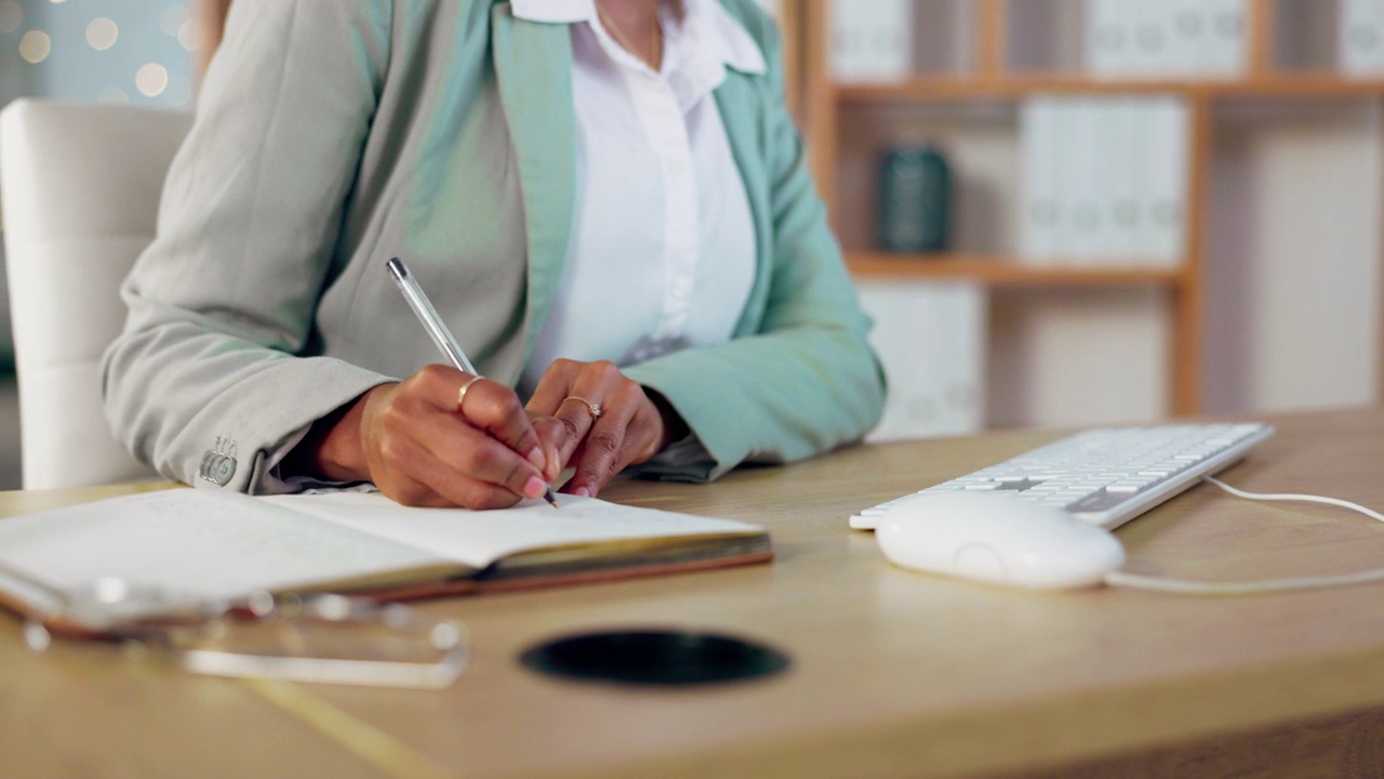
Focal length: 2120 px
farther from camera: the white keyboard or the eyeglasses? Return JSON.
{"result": "white keyboard"}
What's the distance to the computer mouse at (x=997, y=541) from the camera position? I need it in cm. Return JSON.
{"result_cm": 72.0}
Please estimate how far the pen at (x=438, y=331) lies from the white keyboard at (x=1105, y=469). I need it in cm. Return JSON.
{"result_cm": 29.6}
